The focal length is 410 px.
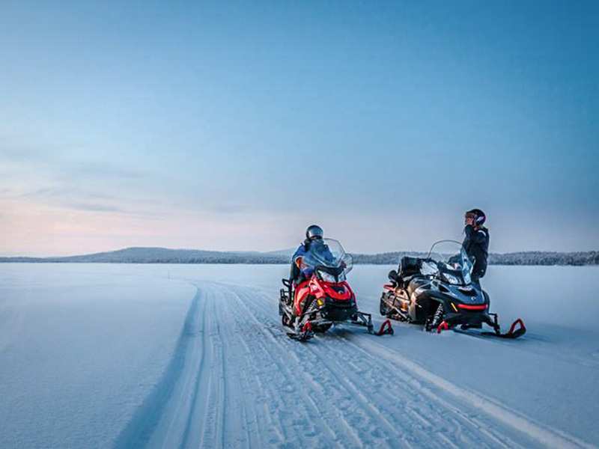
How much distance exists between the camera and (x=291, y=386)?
4469mm

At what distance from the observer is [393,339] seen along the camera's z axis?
6.83 metres

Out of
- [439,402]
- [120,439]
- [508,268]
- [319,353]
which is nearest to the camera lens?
[120,439]

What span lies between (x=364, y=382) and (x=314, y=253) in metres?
3.53

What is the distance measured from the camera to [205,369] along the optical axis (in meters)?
5.20

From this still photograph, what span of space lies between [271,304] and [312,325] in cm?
573

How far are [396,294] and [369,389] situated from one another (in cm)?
493

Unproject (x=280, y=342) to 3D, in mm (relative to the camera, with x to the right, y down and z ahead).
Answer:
(-322, 1989, 6848)

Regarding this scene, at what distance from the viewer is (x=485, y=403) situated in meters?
3.79

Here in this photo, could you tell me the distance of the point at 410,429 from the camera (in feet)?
11.0

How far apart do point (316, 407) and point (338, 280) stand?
11.7 feet

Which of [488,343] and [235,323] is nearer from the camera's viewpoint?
[488,343]

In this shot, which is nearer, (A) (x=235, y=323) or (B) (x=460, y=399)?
(B) (x=460, y=399)

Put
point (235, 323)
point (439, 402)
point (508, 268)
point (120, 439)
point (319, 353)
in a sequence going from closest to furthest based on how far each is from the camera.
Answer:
point (120, 439)
point (439, 402)
point (319, 353)
point (235, 323)
point (508, 268)

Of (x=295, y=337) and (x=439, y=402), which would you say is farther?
(x=295, y=337)

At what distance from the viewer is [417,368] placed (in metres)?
5.02

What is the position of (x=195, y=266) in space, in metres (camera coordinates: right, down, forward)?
(-16.88, 6.72, 65.62)

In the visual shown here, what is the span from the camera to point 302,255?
8047mm

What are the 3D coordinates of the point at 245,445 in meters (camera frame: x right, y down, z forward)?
(-0.41, 1.68, 3.09)

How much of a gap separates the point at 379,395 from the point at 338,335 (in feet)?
10.7

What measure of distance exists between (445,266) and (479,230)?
1267 mm

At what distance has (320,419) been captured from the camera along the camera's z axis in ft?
11.7

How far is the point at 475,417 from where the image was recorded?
357cm
